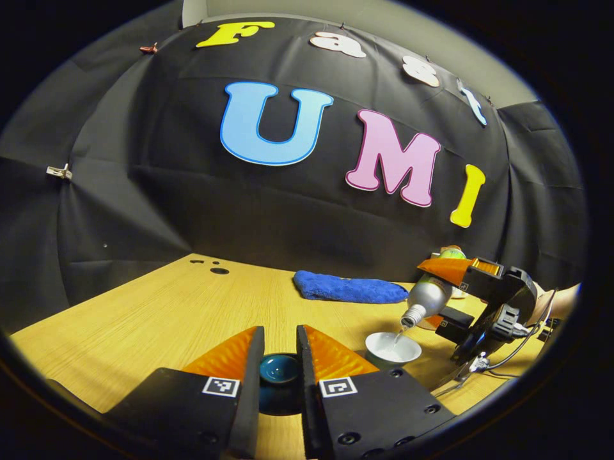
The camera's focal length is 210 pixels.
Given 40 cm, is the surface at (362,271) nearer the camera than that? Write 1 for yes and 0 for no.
0
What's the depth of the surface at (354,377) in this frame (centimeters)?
6.4 cm
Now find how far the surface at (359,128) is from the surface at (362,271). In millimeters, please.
564 mm
